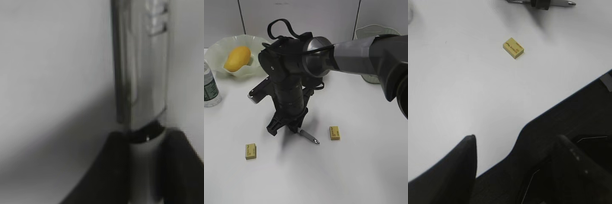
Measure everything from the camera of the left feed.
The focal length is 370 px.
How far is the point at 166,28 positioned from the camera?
9.6 centimetres

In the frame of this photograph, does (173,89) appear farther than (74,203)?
Yes

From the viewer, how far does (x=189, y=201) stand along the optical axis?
79 mm

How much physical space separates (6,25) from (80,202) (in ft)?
0.16

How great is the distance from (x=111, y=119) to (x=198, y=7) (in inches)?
1.63

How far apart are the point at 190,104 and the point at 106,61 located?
2.9 centimetres

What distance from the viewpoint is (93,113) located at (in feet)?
0.37

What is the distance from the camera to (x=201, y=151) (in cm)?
11.8

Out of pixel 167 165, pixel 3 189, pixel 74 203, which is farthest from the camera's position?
pixel 3 189

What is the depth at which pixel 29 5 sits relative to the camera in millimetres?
98

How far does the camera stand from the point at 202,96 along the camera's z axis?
0.11 m

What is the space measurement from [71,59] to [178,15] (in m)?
0.03

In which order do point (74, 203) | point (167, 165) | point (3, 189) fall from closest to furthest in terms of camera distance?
point (74, 203) → point (167, 165) → point (3, 189)

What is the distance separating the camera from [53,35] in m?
0.10

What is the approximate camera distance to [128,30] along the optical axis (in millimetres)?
95

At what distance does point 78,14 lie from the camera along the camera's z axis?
3.90 inches

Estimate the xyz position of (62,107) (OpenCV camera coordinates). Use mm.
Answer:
(-11, 2, 111)

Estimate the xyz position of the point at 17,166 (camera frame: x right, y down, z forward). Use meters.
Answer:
(-0.026, 0.020, 0.120)

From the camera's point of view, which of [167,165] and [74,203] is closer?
[74,203]

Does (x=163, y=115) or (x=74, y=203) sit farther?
(x=163, y=115)

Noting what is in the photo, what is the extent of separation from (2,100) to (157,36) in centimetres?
4.7

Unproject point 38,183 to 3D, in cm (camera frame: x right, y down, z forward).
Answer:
(-2.0, 2.5, 12.3)

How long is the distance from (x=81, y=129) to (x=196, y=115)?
0.04 m
